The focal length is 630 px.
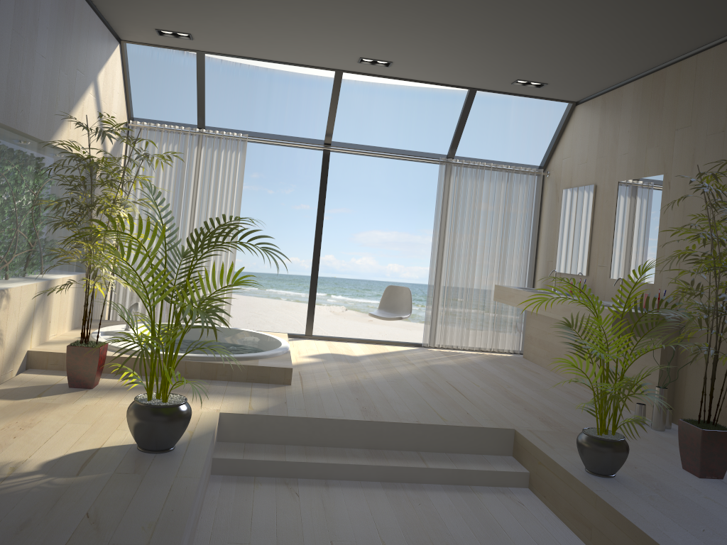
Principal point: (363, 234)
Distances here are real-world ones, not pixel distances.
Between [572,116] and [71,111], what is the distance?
4.78m

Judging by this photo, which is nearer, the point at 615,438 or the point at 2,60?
the point at 615,438

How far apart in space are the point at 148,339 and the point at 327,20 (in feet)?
9.74

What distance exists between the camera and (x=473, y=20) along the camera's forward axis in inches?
179

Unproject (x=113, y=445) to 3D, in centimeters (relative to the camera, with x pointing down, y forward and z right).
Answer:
(101, 300, -119)

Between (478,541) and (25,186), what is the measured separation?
347 centimetres

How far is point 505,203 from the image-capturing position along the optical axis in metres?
6.99

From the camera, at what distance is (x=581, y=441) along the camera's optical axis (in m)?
3.24

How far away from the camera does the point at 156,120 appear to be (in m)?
6.58

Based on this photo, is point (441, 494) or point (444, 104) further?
point (444, 104)

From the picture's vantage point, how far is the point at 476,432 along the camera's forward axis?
393 centimetres

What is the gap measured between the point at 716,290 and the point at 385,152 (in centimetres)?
403

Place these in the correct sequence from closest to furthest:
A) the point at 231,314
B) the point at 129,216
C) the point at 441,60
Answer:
the point at 129,216, the point at 441,60, the point at 231,314

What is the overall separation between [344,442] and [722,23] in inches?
144

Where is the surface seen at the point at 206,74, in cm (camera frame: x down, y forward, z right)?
(-413, 1623, -406)

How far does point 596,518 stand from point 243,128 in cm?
1491

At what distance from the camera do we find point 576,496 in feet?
10.3

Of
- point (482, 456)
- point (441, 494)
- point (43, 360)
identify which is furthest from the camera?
point (43, 360)

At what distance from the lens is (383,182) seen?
17.2 m

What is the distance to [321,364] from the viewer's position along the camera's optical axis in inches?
215

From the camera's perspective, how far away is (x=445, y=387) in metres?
4.99

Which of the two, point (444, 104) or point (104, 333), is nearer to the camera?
point (104, 333)

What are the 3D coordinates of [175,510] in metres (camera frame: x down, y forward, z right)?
(1.04, 2.37, -0.71)
